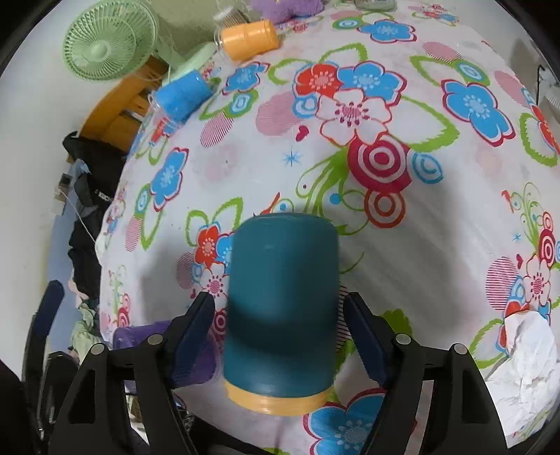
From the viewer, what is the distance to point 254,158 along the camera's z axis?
0.634 feet

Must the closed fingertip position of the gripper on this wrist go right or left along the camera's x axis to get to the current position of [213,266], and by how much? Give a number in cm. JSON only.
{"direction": "left", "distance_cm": 6.0}

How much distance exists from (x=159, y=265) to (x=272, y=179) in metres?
0.169

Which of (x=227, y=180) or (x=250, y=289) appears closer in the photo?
(x=250, y=289)

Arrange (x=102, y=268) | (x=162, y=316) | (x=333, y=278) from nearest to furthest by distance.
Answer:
(x=333, y=278)
(x=162, y=316)
(x=102, y=268)

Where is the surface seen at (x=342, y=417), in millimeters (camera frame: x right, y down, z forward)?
(47, 130, 113)

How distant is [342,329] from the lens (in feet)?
0.430

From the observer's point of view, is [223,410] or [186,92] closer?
[223,410]

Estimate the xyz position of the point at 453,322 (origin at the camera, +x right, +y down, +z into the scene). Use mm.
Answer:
(113, 54, 97)

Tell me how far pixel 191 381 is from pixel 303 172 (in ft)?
0.651

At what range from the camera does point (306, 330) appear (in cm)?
9.5

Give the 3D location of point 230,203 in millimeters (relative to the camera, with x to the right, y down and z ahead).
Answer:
(-45, -34, 195)

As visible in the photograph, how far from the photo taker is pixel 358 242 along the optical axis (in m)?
0.138

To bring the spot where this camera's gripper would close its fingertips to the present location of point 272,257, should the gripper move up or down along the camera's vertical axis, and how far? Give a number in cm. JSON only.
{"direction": "up", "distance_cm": 2.8}

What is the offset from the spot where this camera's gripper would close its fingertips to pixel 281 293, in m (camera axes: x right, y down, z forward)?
(0.000, -0.011, -0.032)

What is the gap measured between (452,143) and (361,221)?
0.339 feet

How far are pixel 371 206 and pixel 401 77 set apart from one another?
0.147m

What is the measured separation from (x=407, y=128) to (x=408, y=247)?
9.6 centimetres

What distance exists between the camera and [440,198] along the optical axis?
4.56 inches

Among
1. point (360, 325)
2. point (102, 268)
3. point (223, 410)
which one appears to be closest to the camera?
point (360, 325)

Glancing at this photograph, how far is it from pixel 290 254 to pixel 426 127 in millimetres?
151

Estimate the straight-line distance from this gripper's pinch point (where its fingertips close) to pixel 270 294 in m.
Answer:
0.033

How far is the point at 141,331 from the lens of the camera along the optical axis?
0.418 ft

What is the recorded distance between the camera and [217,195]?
205 mm

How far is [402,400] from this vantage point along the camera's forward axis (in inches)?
1.68

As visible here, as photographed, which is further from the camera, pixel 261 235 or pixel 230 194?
pixel 230 194

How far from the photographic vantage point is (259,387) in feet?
0.289
